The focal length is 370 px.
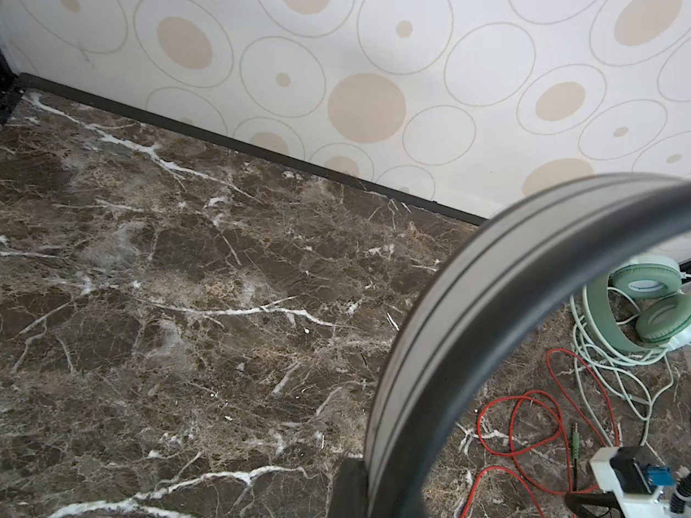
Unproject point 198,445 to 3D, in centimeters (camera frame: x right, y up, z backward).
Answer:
(-14.3, -17.3, -37.0)

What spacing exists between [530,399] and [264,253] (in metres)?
0.421

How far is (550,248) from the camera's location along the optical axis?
0.196ft

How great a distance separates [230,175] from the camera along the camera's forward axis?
1.651 feet

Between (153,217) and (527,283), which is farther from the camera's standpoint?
(153,217)

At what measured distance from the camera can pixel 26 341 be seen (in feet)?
1.198

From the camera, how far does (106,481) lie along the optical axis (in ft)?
1.113

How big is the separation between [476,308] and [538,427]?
1.795 ft

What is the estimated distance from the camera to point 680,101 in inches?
17.19

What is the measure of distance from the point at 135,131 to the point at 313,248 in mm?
257

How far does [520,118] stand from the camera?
48.6cm

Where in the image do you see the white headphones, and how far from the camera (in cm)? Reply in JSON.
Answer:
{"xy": [669, 319], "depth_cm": 57.6}

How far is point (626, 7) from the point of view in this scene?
1.180ft

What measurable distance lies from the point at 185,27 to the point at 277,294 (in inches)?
11.59

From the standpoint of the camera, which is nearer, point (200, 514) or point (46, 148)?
point (200, 514)

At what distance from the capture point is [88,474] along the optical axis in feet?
1.108

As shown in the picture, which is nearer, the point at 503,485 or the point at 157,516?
the point at 157,516

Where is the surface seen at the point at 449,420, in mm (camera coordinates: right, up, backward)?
(18, -26, -61)
